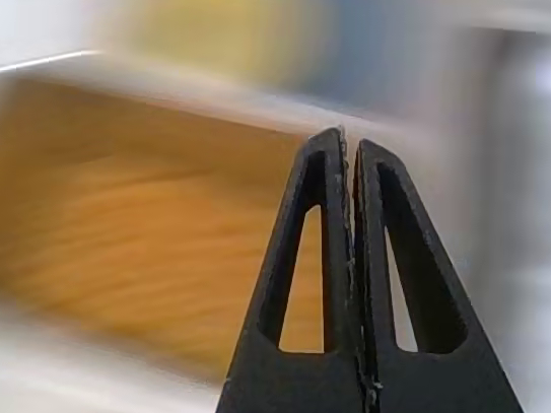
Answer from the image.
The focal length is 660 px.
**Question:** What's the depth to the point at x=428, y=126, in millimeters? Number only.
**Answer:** 461

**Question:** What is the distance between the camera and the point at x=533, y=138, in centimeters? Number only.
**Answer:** 44.0

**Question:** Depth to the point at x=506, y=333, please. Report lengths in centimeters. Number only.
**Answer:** 39.3

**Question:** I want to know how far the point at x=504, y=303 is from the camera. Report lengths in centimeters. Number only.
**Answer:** 40.1

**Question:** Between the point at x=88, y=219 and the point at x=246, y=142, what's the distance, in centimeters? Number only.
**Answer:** 12.3

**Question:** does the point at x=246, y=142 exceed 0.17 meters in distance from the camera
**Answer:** Yes.

